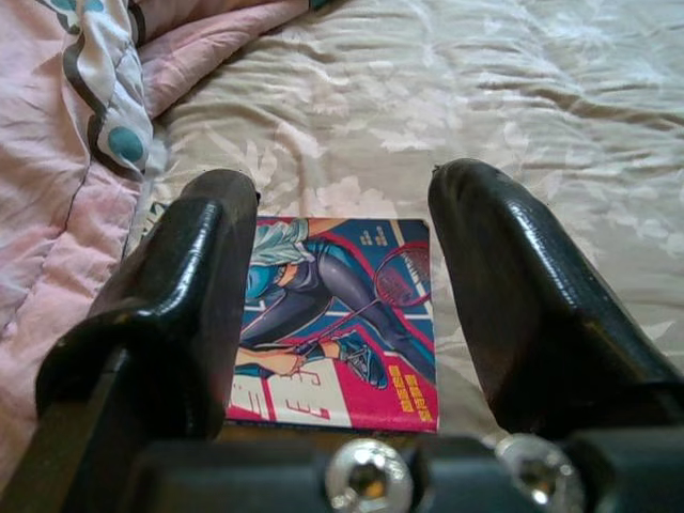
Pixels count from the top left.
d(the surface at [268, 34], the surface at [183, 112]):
15.9 cm
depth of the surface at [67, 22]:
44.2 cm
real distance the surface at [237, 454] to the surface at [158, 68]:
43.0 cm
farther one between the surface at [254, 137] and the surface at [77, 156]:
the surface at [254, 137]
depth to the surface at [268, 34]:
48.7 cm
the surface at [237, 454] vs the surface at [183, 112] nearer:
the surface at [237, 454]
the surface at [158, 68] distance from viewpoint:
39.7 cm
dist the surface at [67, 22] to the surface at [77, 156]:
23.5 cm
